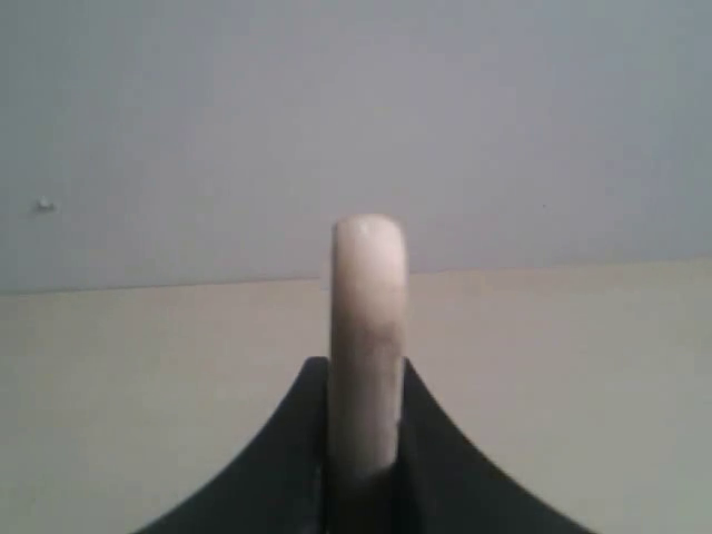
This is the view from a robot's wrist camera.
When you look at this photo, can you tell me which of the two, the spot at pixel [704, 40] or the spot at pixel [266, 487], is positioned farther away from the camera that took it? Answer: spot at pixel [704, 40]
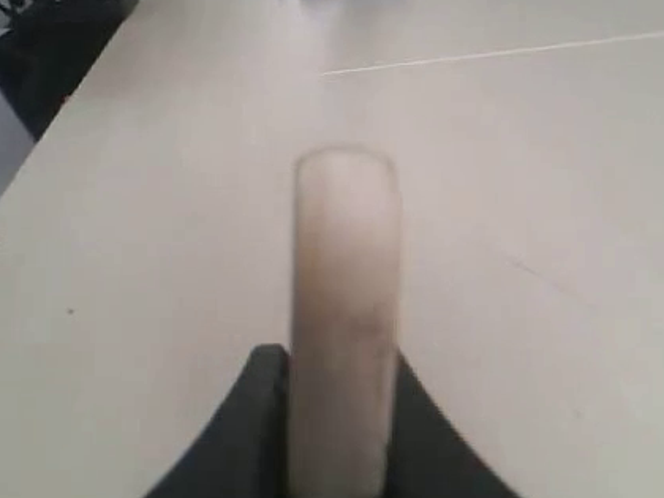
When you look at this photo, can you tell me which of the two, the spot at pixel [426, 234] or the spot at pixel [484, 26], is positioned farther away from the camera that took it? Answer: spot at pixel [484, 26]
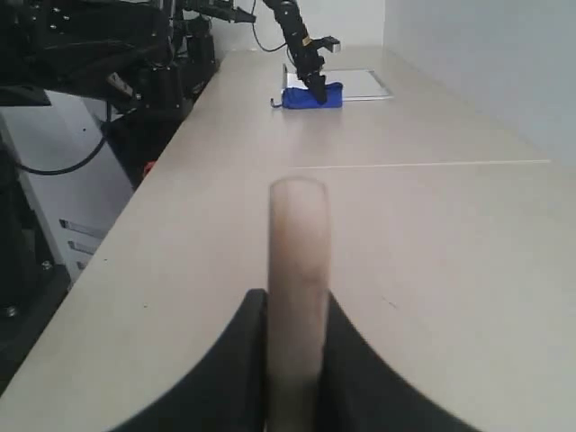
When you look at this photo, can you tell me which of the two, the spot at pixel [149, 130] or the spot at pixel [15, 264], is positioned farther away from the camera that took it? Answer: spot at pixel [149, 130]
